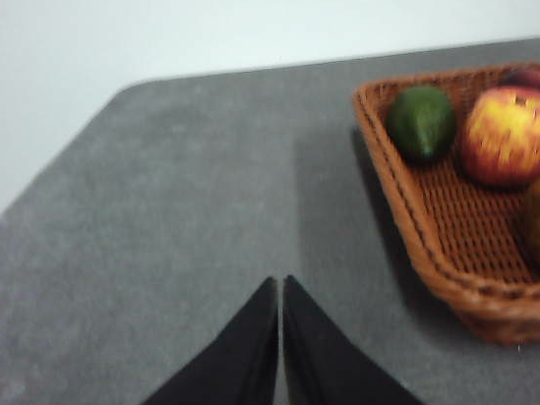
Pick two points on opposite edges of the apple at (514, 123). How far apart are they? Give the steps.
Real span ≈ 7.5 cm
Edge pixels: (511, 184), (516, 85)
Span in the image = √((516 − 511)² + (184 − 85)²) = 99 px
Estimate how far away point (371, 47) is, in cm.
70.0
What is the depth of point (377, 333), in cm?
25.5
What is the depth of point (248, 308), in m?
0.102
